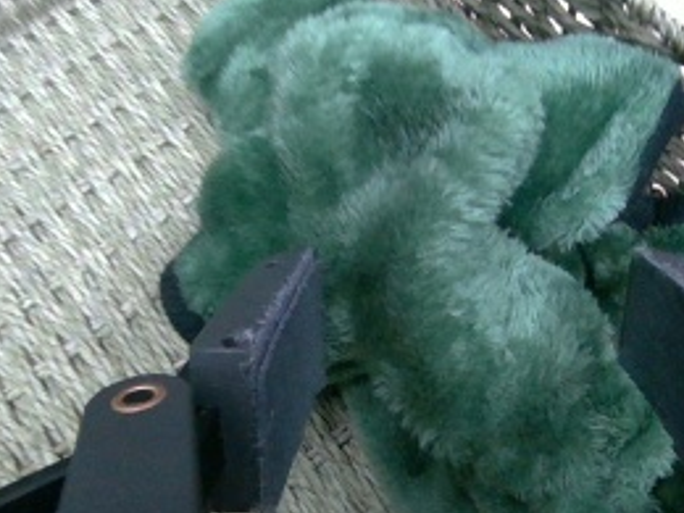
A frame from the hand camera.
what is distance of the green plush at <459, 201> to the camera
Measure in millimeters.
around 112 millimetres
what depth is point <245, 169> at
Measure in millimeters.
around 135 millimetres
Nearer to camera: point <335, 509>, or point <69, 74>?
point <335, 509>
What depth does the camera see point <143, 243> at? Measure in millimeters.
around 212 millimetres
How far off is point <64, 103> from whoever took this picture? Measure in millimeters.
around 236 millimetres
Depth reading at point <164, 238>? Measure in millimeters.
around 211 millimetres
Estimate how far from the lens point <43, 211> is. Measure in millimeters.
around 222 millimetres
